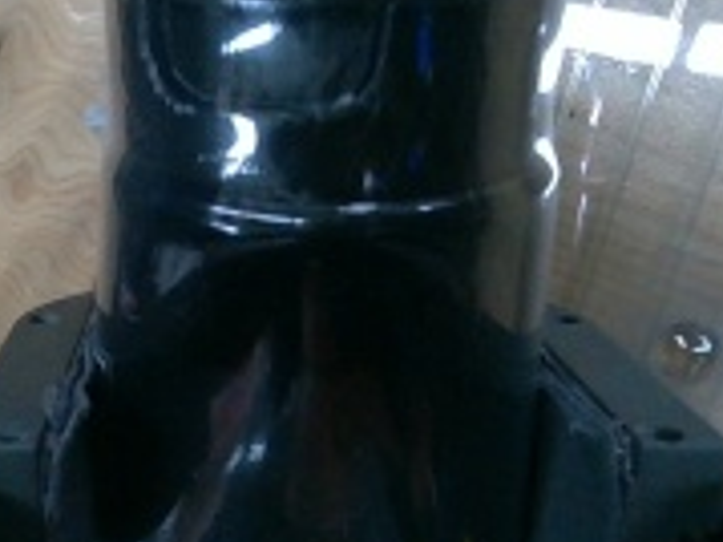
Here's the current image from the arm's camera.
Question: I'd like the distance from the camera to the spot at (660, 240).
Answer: 13.3 cm.

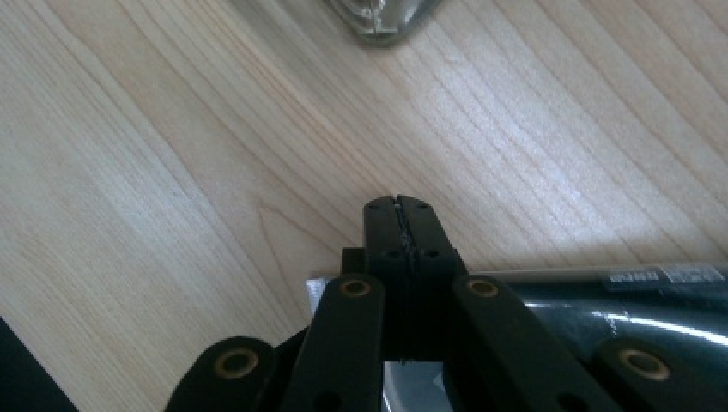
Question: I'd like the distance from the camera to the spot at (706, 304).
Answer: 7.8 cm.

